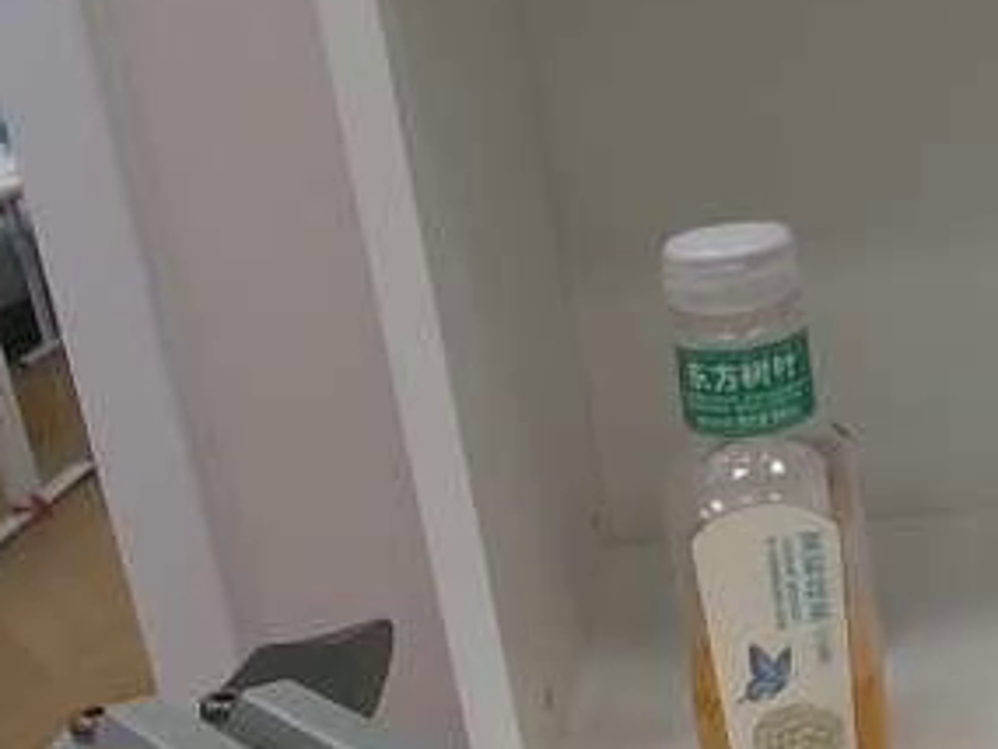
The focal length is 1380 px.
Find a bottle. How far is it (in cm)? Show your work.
Location: (768, 530)
Edge pixels: (670, 511), (857, 485)
Size in the image = sqrt((857 - 670)^2 + (511 - 485)^2) = 189 px
Real size ≈ 5.7 cm
Distance = focal length * real size / size in the image = 1380 * 5.7 / 189 = 41.6 cm
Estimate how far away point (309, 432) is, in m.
0.700
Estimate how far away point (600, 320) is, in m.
0.666
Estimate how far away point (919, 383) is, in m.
0.662
